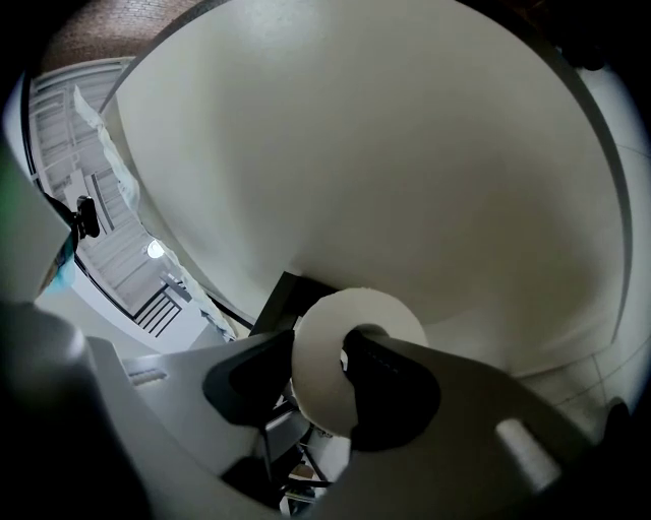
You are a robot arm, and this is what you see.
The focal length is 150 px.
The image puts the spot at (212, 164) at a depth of 9.6 centimetres.
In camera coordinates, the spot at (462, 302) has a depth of 10.1 centimetres.
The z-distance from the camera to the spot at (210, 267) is 32.8 centimetres.
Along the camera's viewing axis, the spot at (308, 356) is 8.2 centimetres out.
